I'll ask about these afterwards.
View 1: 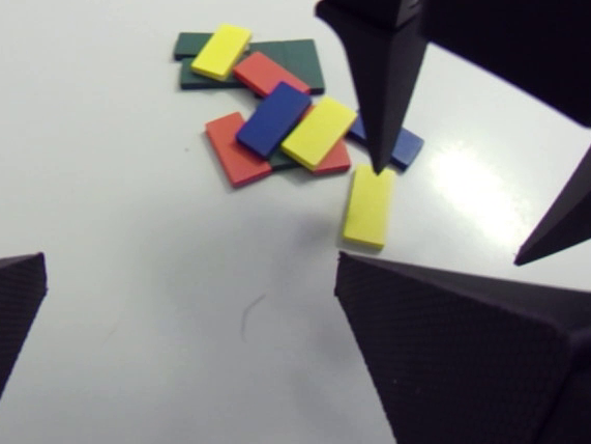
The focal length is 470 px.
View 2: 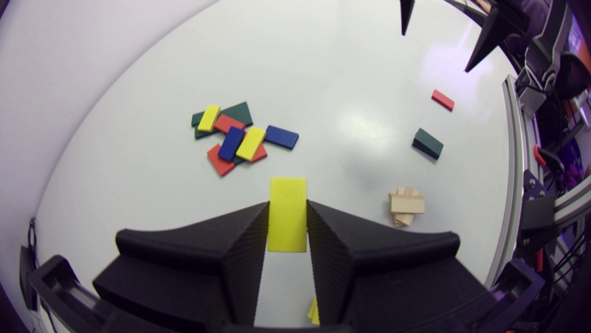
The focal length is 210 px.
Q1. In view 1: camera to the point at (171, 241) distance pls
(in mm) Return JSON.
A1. {"result_mm": 224}

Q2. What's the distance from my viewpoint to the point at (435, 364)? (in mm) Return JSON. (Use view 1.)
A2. {"result_mm": 79}

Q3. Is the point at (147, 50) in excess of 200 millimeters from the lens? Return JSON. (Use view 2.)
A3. {"result": true}

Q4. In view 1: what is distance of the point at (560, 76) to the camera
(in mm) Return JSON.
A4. {"result_mm": 72}

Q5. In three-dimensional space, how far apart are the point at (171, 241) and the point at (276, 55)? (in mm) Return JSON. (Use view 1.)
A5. {"result_mm": 130}

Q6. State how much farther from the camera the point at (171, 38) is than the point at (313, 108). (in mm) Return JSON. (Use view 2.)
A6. {"result_mm": 189}

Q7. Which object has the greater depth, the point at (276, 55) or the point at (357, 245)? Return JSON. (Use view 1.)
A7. {"result": "point at (276, 55)"}

